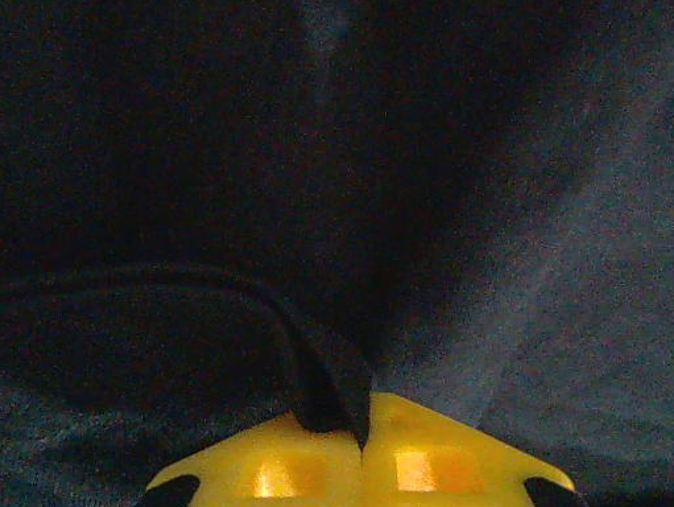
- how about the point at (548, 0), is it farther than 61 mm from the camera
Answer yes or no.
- Yes.
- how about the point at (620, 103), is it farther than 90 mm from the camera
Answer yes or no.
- Yes.
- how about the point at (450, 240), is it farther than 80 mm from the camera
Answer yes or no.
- Yes.
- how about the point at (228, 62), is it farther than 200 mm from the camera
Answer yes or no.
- No.
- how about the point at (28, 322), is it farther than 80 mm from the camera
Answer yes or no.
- Yes.
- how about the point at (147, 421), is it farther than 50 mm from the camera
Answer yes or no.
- Yes.
